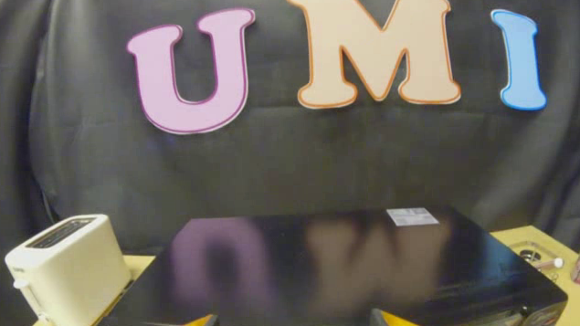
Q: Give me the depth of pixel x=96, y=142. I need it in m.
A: 0.603m.
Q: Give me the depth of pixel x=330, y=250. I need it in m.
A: 0.232m.
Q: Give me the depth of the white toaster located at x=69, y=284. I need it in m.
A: 0.303m.
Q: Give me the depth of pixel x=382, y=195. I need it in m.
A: 0.615m.
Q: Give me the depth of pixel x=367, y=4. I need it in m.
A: 0.525m.
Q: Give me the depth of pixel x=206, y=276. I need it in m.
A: 0.203m.
